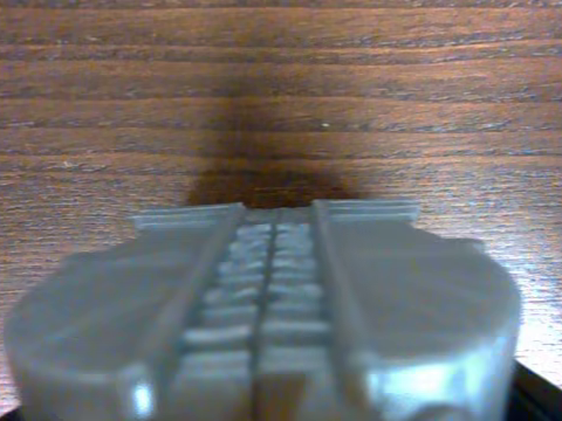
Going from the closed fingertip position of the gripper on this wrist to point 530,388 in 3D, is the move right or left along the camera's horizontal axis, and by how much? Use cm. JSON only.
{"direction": "right", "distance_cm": 3.6}

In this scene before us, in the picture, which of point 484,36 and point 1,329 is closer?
point 484,36

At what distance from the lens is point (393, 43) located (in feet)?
0.273

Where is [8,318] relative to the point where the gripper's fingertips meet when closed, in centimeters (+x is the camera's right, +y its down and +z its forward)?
(-7.4, -0.6, 0.5)

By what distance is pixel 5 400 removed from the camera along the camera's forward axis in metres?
0.110

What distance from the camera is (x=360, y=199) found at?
92 mm

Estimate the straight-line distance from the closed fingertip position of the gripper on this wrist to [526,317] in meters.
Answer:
0.061

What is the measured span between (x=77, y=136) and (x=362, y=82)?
2.65 inches

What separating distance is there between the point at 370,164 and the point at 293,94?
2.4cm

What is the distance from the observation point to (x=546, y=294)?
9.6 centimetres

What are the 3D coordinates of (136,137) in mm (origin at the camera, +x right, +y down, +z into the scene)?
(-34, -17, 91)

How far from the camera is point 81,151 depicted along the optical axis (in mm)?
92

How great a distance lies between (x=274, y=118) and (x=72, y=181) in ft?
0.168

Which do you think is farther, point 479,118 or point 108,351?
point 479,118

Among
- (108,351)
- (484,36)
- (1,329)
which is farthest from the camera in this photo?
(1,329)

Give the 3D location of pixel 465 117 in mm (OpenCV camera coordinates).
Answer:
(43, -22, 86)

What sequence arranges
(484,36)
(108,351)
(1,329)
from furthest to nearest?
1. (1,329)
2. (484,36)
3. (108,351)

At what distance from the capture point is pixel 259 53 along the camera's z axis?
0.085 metres

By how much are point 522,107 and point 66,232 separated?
0.114m

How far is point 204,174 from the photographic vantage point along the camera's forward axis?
92mm

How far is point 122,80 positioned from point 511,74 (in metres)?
0.089

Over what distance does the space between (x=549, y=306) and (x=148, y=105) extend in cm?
11.4

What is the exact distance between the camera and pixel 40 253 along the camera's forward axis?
3.89 inches

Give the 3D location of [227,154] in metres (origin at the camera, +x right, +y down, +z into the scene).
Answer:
(-0.012, -0.013, 0.091)

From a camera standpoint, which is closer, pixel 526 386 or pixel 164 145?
pixel 526 386

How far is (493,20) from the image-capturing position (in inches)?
3.19
